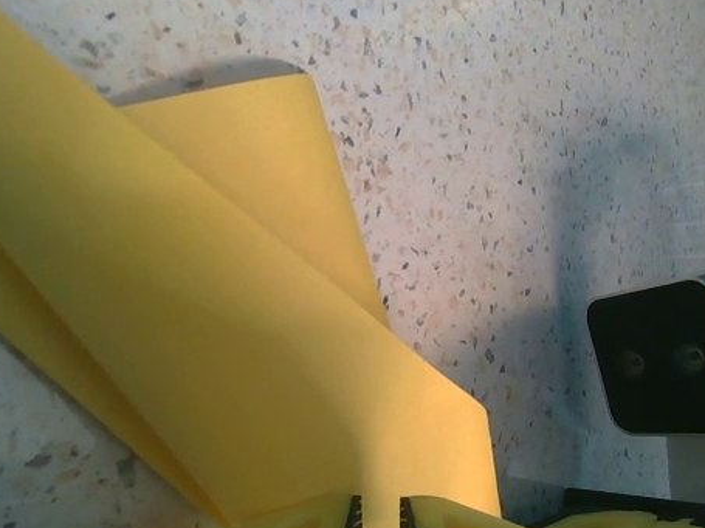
Q1. Would the paper at pixel (188, 288) be more than 20 cm from the camera in this shot? (yes/no)
A1. no

Q2. Would pixel (426, 34) be more than 30 cm from the camera in this shot? (yes/no)
A2. no

Q3. Would pixel (206, 95) be more than 20 cm from the camera in this shot? (yes/no)
A3. no

Q4. Would pixel (146, 327) be more than 20 cm from the camera in this shot? (yes/no)
A4. no

Q5. Would pixel (240, 31) be more than 5.8 cm from the camera in this shot? (yes/no)
A5. yes

Q6. Would pixel (626, 192) be more than 17 cm from the camera in this shot? (yes/no)
A6. yes

